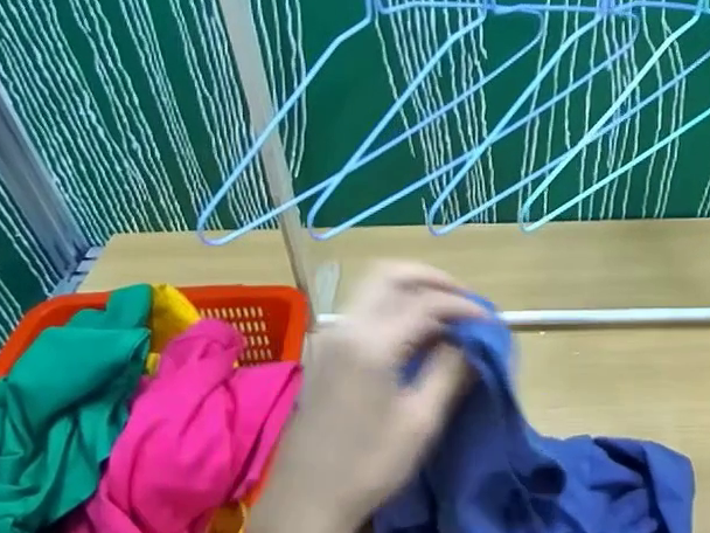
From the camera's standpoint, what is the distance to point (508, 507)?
1.551 feet

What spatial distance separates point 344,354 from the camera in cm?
28.7

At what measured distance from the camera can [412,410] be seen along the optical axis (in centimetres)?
29.2

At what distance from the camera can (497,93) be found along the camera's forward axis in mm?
736

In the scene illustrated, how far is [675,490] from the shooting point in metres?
0.451

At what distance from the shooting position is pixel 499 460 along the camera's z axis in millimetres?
371

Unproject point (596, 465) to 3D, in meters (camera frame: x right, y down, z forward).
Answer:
(0.202, 0.168, 0.489)

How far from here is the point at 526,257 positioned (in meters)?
0.811

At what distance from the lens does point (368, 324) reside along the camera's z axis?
29.3cm

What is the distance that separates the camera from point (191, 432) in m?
0.461
